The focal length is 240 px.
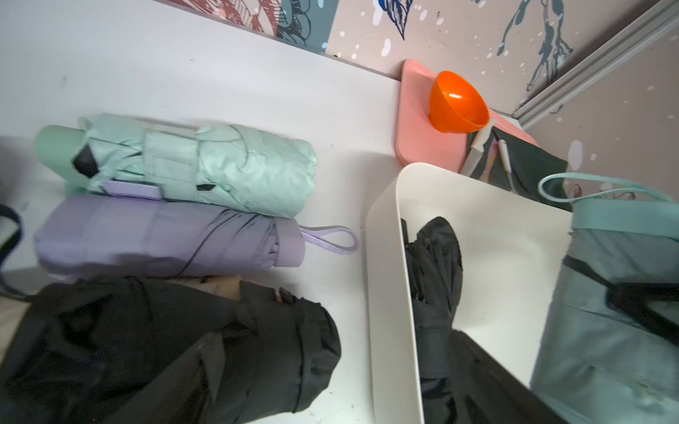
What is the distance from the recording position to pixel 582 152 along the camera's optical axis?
0.552 metres

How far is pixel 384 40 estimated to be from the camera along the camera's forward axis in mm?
444

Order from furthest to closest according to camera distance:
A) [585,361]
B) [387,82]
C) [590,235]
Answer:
[387,82]
[590,235]
[585,361]

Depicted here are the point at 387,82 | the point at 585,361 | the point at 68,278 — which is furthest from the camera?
the point at 387,82

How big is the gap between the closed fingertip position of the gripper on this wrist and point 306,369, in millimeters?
78

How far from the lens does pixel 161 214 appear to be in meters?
0.160

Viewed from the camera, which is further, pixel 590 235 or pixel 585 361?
pixel 590 235

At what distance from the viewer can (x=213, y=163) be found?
17.4cm

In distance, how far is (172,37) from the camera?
28.5cm

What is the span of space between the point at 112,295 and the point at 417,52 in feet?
1.849

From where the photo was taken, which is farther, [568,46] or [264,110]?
[568,46]

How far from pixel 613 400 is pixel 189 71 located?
45.4 centimetres

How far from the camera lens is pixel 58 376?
9.2 centimetres

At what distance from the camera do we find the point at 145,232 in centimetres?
14.8

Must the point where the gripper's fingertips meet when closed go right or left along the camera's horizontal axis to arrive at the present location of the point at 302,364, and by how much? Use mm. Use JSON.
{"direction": "left", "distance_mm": 21}

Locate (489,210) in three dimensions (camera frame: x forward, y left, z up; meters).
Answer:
(0.333, -0.217, -0.004)

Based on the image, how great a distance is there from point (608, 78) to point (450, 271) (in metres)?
0.663

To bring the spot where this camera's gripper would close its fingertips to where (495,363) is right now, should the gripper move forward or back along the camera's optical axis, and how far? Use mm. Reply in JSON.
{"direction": "back", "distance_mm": 22}

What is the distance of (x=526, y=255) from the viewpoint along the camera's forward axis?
0.393 m

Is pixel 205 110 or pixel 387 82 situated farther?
pixel 387 82

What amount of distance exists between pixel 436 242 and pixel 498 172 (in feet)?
1.064

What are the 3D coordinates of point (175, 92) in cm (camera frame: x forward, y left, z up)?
(25.8, 17.3, 11.6)

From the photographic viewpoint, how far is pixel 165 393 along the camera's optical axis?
0.065 m

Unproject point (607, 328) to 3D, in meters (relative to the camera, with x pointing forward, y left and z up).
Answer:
(0.162, -0.186, -0.078)

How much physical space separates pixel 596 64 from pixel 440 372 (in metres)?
0.730

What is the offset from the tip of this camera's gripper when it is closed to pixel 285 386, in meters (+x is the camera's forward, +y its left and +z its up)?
(0.052, 0.031, -0.053)

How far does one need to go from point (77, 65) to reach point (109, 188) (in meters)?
0.164
